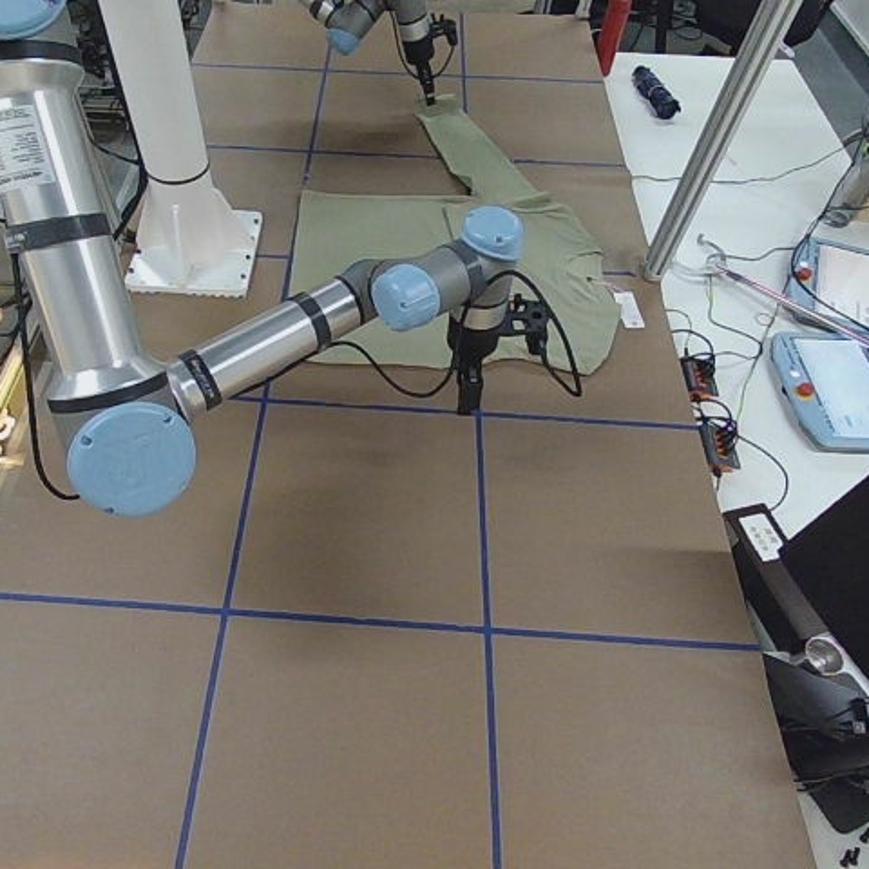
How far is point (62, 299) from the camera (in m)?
0.601
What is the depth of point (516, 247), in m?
0.799
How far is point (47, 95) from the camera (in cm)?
56.2
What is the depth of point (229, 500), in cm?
112.9
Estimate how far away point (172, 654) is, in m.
0.984
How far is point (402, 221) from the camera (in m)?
1.549
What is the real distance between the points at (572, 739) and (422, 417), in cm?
57.0
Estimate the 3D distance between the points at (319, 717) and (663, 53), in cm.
231.0
